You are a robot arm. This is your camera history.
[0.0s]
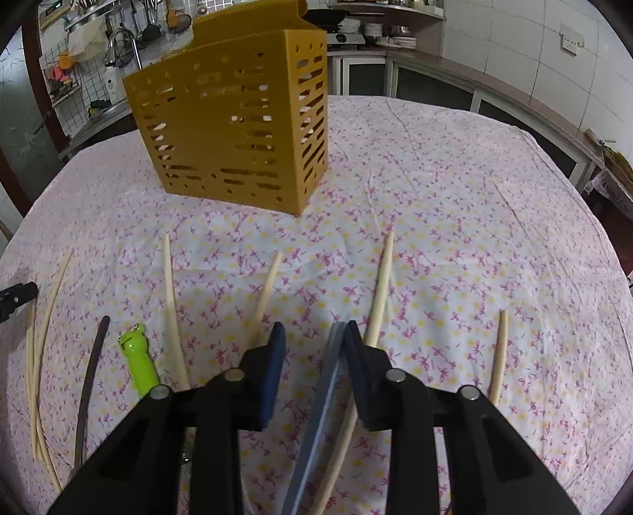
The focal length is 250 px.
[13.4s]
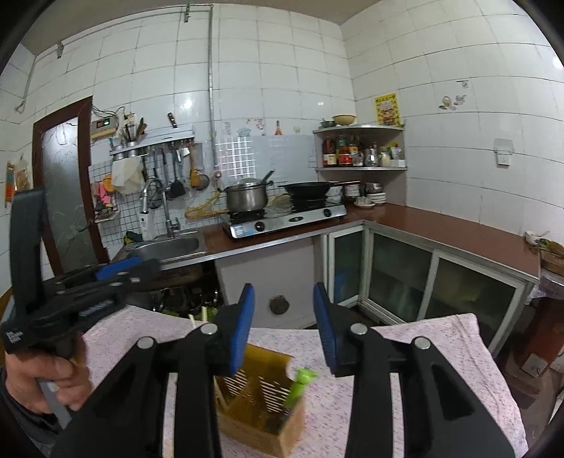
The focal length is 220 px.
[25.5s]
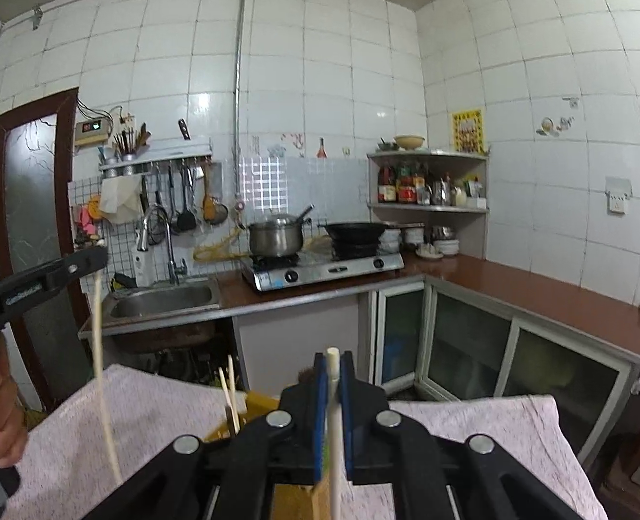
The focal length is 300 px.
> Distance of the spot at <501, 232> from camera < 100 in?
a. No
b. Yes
b. Yes
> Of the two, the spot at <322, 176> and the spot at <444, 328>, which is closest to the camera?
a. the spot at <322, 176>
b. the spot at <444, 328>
b. the spot at <444, 328>
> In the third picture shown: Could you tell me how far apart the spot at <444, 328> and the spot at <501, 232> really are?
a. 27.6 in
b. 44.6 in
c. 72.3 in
a. 27.6 in
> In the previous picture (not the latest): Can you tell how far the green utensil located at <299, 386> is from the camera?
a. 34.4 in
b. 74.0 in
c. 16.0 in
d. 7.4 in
d. 7.4 in
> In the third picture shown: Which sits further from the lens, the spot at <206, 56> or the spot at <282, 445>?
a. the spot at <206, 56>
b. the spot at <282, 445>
a. the spot at <206, 56>
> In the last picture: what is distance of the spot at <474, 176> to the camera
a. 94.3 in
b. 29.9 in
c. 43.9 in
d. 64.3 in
d. 64.3 in
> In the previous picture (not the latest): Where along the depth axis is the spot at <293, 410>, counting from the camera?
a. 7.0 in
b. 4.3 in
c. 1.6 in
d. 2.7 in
a. 7.0 in
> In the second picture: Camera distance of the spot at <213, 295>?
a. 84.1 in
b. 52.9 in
b. 52.9 in
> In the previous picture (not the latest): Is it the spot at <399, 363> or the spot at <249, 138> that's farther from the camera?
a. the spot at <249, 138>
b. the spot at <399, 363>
a. the spot at <249, 138>
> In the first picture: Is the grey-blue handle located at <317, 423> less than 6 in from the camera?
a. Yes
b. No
a. Yes
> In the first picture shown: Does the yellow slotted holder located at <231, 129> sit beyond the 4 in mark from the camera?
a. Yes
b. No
a. Yes
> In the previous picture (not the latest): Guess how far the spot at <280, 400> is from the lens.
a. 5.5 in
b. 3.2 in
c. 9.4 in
c. 9.4 in
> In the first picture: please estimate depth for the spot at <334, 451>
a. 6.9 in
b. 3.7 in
b. 3.7 in
